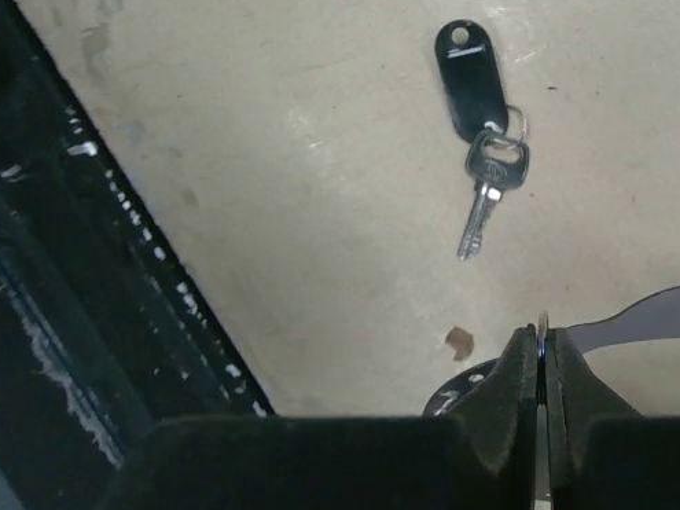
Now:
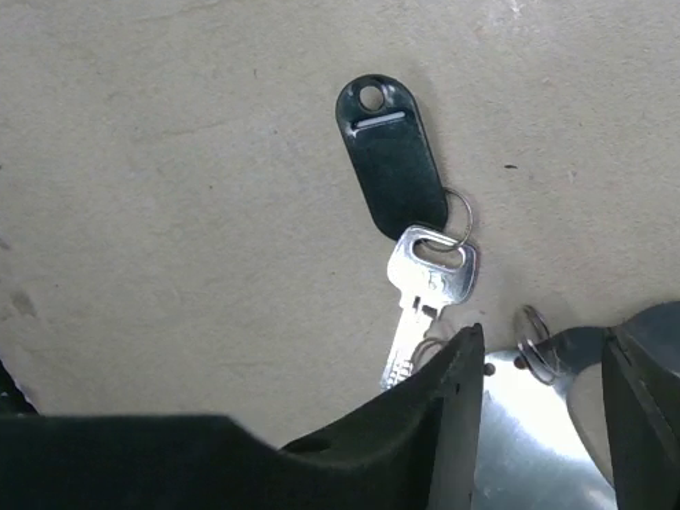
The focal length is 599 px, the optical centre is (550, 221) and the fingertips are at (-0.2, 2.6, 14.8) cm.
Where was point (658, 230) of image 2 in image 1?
[658, 132]
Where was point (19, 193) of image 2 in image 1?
[192, 114]
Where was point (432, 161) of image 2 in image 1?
[498, 84]
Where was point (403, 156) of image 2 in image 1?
[479, 78]
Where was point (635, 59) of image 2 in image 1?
[639, 12]
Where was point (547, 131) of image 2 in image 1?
[578, 62]
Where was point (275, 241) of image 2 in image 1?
[380, 145]
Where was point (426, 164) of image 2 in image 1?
[494, 86]
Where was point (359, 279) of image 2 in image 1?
[441, 173]
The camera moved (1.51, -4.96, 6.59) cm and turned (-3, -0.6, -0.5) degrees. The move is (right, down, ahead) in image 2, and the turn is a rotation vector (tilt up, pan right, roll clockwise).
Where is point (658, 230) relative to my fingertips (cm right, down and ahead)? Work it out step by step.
Match in image 1: (658, 132)
Lens distortion: small
With the camera's turn undone = (658, 132) rotated by (3, 0.6, 0.5) degrees = (666, 100)
Parallax in y = 100 − 230 = -130 px
Pixels from centre = 100 − 221 = -121 px
Depth = (focal length × move down − pixels from centre × move ahead) ÷ parallax = (599 × (-4.96) − (-121) × 6.59) ÷ (-130) = (-2971.04 − (-797.39)) ÷ (-130) = -2173.65 ÷ (-130) = 16.7 cm
Right of the camera = (x − centre x) × depth ÷ focal length = (658 − 550) × 16.7 ÷ 599 = 3.0 cm
Down from the camera = (y − centre y) × depth ÷ focal length = (230 − 221) × 16.7 ÷ 599 = 0.3 cm
Offset = (right, down, depth) − fingertips = (3.0, 0.3, 16.7) − (-0.2, 2.6, 14.8) = (3.2, -2.3, 1.9) cm
Is that point where the fingertips would close? no
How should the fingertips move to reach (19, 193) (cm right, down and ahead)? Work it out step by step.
Match in image 1: (192, 114)
Lens distortion: small
With the camera's turn undone = (192, 114) rotated by (3, 0.6, 0.5) degrees = (198, 79)
Parallax in x = 198 − 19 = 179 px
Pixels from centre = 198 − 550 = -352 px
Depth = (focal length × move right − pixels from centre × move ahead) ÷ parallax = (599 × 1.51 − (-352) × 6.59) ÷ 179 = (904.49 − (-2319.68)) ÷ 179 = 3224.17 ÷ 179 = 18.0 cm
Right of the camera ≈ -16.2 cm
Down from the camera ≈ -0.9 cm
Offset = (right, down, depth) − fingertips = (-16.2, -0.9, 18.0) − (-0.2, 2.6, 14.8) = (-16.0, -3.5, 3.2) cm
Is that point where the fingertips would close? no
